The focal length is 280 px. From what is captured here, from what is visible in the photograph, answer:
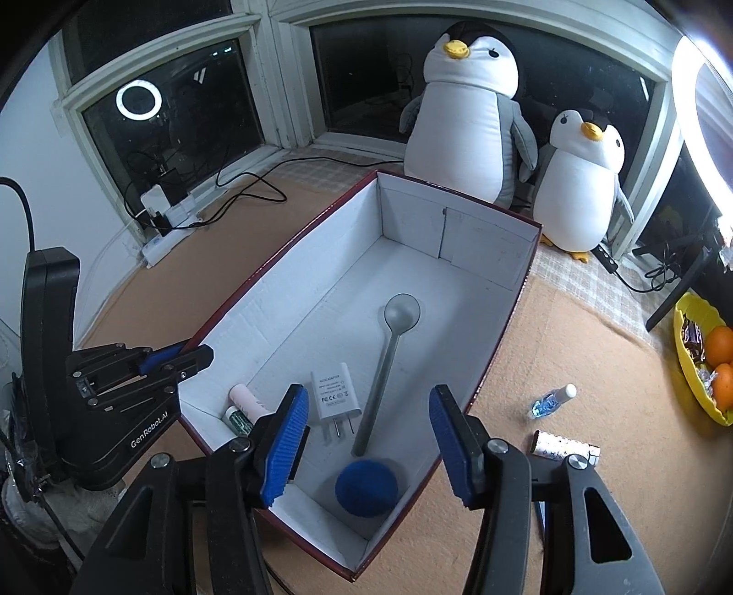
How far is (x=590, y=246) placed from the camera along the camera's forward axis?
302 mm

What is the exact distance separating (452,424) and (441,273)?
0.26m

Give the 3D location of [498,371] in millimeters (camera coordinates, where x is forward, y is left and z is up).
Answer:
(255, -129, -53)

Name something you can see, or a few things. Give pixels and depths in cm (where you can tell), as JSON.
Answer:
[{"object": "white power adapter", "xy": [332, 392], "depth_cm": 23.4}, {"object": "patterned tube", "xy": [566, 445], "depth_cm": 19.5}, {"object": "grey spoon", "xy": [390, 362], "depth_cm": 27.0}, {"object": "bright ring light", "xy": [706, 101]}, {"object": "small blue bottle", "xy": [552, 401], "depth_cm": 20.0}, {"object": "blue ball", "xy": [365, 488], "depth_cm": 19.6}]

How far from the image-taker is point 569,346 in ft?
0.85

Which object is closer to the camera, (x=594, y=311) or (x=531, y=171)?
(x=594, y=311)

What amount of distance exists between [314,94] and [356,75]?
0.359ft

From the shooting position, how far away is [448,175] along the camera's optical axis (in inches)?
13.25

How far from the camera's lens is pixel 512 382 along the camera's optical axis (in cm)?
24.7

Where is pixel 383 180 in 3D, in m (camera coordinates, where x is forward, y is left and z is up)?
(0.290, -0.018, 0.154)

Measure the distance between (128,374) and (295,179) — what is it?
463 millimetres

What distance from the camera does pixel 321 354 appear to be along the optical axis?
281 mm

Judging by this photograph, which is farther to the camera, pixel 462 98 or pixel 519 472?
pixel 462 98

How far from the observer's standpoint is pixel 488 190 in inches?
13.11

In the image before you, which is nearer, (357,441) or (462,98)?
(357,441)

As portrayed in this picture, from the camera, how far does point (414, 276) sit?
12.80 inches

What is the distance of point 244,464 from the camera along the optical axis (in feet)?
0.23

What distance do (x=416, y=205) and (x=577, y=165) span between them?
0.728ft
